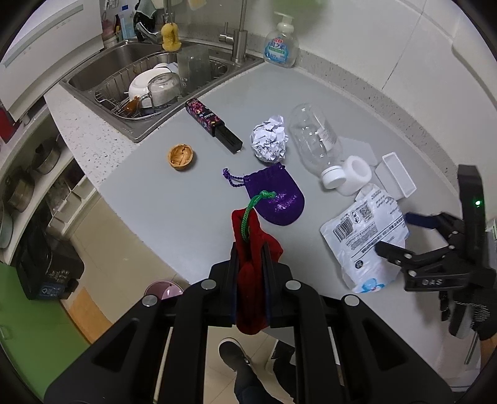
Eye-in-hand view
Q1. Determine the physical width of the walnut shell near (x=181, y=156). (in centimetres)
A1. Best guess: 3.6 centimetres.

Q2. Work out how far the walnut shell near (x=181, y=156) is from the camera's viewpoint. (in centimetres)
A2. 23.9 centimetres from the camera.

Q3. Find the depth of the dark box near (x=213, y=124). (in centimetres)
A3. It's roughly 25.2 centimetres from the lens.

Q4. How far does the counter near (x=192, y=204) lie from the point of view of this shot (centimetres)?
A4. The depth is 22.0 centimetres.

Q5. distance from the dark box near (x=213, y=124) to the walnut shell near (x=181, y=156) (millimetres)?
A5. Approximately 63 millimetres.

